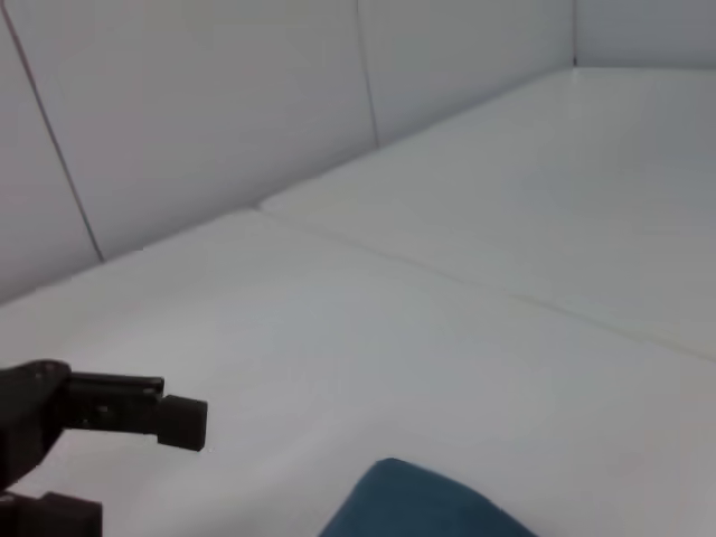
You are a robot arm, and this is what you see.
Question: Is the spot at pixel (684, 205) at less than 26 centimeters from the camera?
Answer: No.

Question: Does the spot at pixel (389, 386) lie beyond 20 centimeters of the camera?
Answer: Yes.

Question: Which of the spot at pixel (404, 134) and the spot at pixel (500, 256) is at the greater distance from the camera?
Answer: The spot at pixel (404, 134).

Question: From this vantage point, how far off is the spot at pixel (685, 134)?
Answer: About 71.5 centimeters.

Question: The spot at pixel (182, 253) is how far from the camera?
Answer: About 69.9 centimeters.

